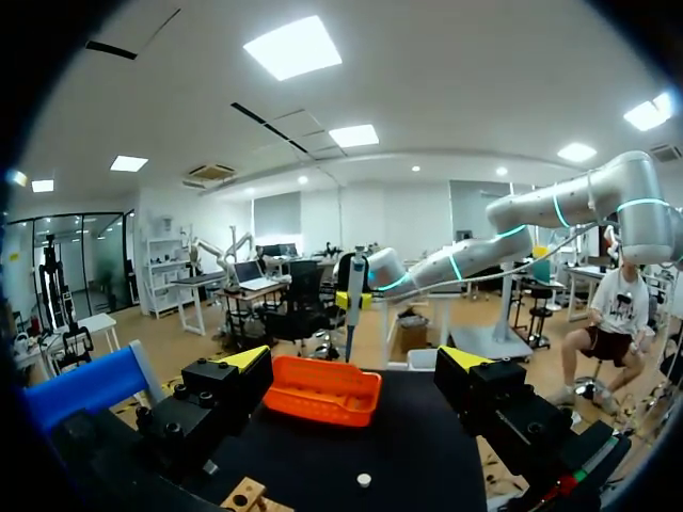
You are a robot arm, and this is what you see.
(1) Give the depth of the point at (434, 121) relative to the camera. In m, please.
Solution: 2.25 metres.
(2) Give me the range from the camera to the orange bin at (320, 394). In m, please.
Solution: 0.54 metres.
(3) The black table at (415, 449) to the pipette at (353, 278), how far in m?
Solution: 0.37 metres.
